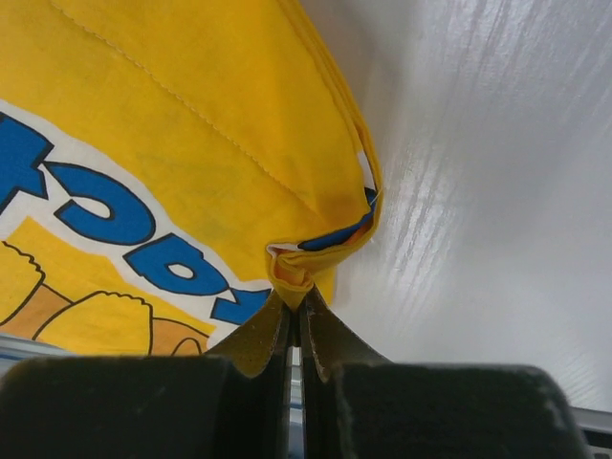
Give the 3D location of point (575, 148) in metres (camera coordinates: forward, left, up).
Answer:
(0.099, -0.072, 0.023)

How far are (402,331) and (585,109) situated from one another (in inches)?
5.25

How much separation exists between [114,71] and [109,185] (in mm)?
47

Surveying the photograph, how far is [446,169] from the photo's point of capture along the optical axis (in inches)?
4.36

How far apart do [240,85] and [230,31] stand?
0.01m

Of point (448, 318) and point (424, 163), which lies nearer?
point (424, 163)

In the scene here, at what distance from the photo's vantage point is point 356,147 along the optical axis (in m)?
0.11

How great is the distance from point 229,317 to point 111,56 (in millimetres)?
136

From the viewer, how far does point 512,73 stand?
87 millimetres

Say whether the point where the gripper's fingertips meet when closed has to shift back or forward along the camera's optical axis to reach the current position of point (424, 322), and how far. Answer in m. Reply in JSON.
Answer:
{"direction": "forward", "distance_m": 0.035}

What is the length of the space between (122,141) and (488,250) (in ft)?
0.43

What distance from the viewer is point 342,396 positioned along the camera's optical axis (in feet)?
0.11

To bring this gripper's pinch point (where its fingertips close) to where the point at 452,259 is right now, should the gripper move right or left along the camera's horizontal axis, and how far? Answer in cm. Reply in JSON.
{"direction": "right", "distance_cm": 6.0}

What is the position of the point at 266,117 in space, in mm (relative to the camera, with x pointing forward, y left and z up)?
(108, 11, 33)

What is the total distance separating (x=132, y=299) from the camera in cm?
19.5

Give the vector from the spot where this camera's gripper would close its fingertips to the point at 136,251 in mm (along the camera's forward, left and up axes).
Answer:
(18, 72, 12)

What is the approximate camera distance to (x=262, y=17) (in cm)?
8.8

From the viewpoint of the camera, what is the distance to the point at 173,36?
0.315 ft

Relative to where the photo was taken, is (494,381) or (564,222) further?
(564,222)

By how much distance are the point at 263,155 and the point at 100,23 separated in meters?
0.06

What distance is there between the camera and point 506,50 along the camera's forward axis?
8.4 centimetres

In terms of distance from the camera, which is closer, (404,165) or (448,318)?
(404,165)

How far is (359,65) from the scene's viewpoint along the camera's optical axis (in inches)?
3.55

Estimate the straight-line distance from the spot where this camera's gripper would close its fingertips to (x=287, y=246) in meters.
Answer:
0.02

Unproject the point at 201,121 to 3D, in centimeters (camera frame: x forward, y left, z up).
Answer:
(11.4, 3.2, 3.4)

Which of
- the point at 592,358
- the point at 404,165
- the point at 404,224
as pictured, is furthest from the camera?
the point at 592,358

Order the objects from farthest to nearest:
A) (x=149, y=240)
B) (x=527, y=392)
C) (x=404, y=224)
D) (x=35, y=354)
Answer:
(x=35, y=354), (x=149, y=240), (x=404, y=224), (x=527, y=392)
